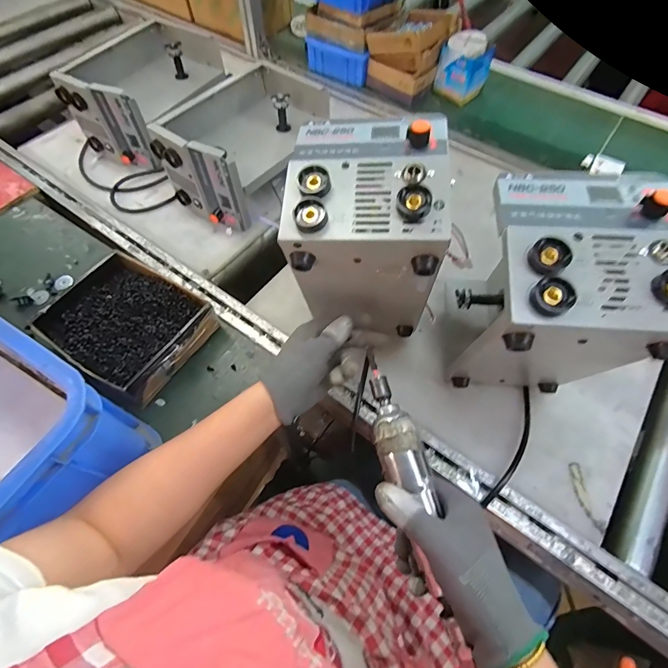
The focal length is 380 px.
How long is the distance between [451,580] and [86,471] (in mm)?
366

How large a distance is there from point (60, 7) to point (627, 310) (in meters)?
1.759

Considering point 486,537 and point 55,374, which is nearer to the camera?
point 486,537

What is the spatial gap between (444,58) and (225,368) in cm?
85.0

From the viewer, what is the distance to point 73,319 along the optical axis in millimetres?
558

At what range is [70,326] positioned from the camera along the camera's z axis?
54.9 cm

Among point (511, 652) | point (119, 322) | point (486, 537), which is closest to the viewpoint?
point (511, 652)

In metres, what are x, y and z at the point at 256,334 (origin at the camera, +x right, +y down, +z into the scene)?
(-0.124, 0.001, 0.603)

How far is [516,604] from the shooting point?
26.5 centimetres

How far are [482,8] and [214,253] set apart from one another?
133.8 cm

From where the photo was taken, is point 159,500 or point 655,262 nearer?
point 655,262

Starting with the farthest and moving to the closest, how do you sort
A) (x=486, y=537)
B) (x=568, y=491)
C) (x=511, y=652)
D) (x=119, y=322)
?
(x=119, y=322) > (x=568, y=491) > (x=486, y=537) > (x=511, y=652)

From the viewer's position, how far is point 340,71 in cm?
94.5

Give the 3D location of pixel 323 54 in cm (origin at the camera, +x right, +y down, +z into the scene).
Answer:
(-2.6, -70.0, 94.5)

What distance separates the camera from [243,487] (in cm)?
95.9

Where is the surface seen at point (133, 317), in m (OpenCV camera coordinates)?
(-0.297, -0.024, 0.558)

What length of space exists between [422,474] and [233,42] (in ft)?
4.424

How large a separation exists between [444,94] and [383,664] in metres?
1.069

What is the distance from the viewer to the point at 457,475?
1.640 ft

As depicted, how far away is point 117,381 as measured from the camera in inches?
19.59

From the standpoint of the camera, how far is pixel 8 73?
1032 mm

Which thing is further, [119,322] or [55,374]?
[119,322]

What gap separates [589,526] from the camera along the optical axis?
470 mm
